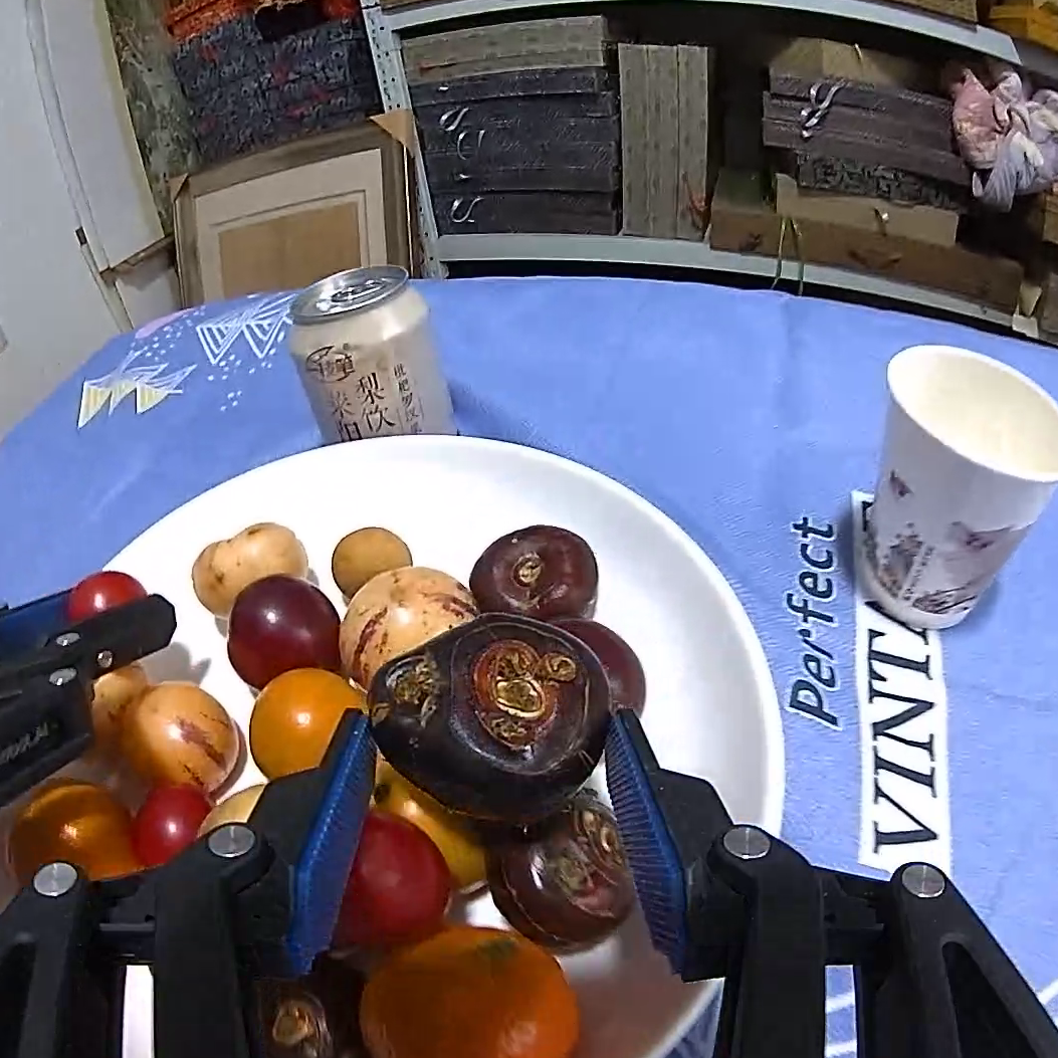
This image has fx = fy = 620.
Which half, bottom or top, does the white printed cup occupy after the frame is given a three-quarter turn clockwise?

top

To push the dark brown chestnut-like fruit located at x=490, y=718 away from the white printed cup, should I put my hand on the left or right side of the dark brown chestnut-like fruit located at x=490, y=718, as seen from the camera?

right

